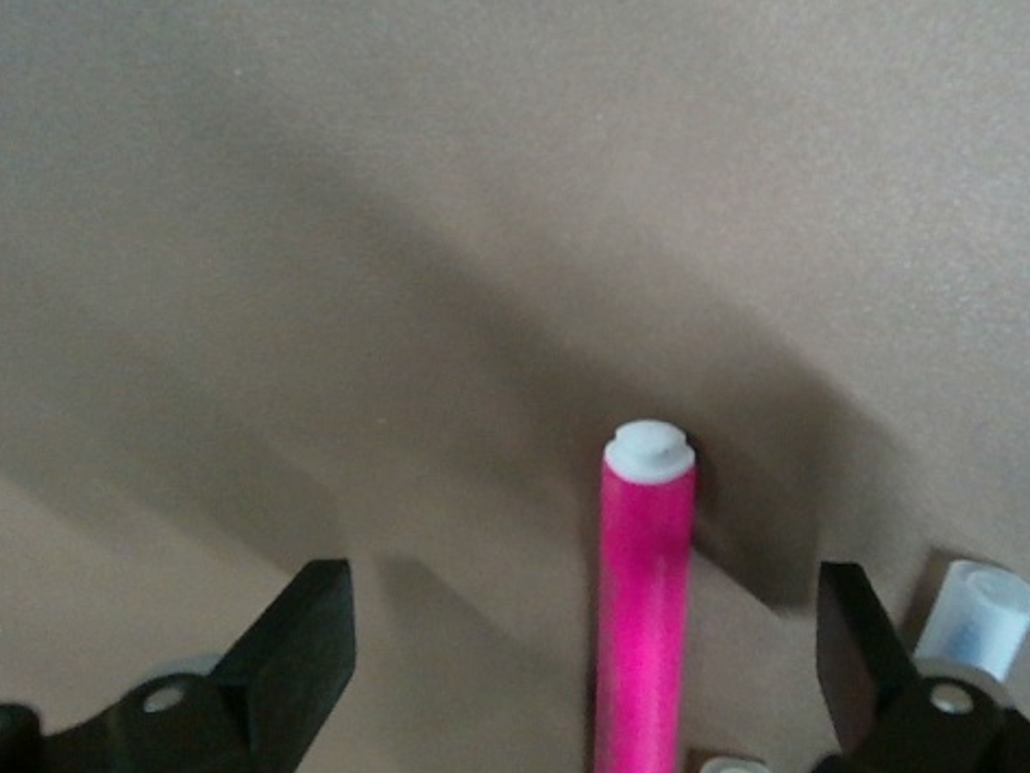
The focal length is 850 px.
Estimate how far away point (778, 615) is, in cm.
15.5
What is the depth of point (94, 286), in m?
0.148
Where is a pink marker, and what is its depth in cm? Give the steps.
Position in the image: (645, 643)
Opposite edges: (596, 616), (684, 618)
Size in the image = sqrt((684 - 596)^2 + (618 - 616)^2) = 88 px
True size ≈ 1.5 cm
Distance = focal length * true size / size in the image = 850 * 1.5 / 88 = 14.5 cm
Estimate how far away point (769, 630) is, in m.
0.156
